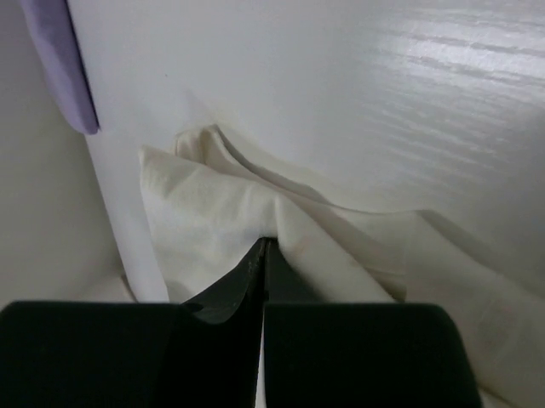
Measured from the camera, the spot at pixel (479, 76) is 7.3 cm away.
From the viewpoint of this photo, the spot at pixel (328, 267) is 11.9 cm away.
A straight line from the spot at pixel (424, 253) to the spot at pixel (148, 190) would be 15.4 cm long.
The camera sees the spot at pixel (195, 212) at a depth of 17.4 cm.
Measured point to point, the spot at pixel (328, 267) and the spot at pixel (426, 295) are 3.3 cm apart.
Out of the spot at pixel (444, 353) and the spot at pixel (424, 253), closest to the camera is the spot at pixel (444, 353).
